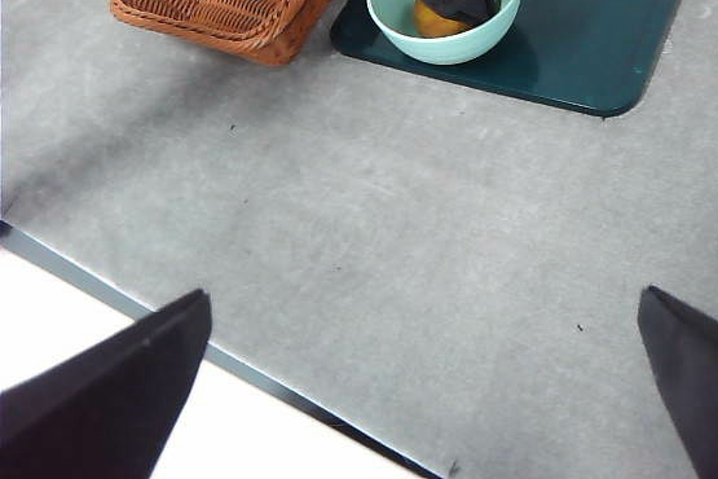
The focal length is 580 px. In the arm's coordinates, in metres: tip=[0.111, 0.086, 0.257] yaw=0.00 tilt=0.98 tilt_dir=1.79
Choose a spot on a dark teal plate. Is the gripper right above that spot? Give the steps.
Dark teal plate: pixel (578, 51)
Going straight down, the gripper lands at: (554, 457)
Gap right in the image ≈ 0.050 m
Gap up in the image ≈ 0.274 m
Image right, in the arm's axes = (cos(yaw), sin(yaw)) = (cos(0.00), sin(0.00)) = (1.000, 0.000)
Image up, in the arm's axes = (-sin(yaw), cos(yaw)) = (0.000, 1.000)
Move = gap right · image right + gap up · image up = 0.050 · (1.000, 0.000) + 0.274 · (0.000, 1.000) = (0.050, 0.274) m
Goal = tip + move = (0.111, 0.086) + (0.050, 0.274) = (0.161, 0.360) m
Distance to move = √(0.050² + 0.274²) = 0.279 m
Lined up (within 0.02 m)? 0.279 ≥ 0.02, so no
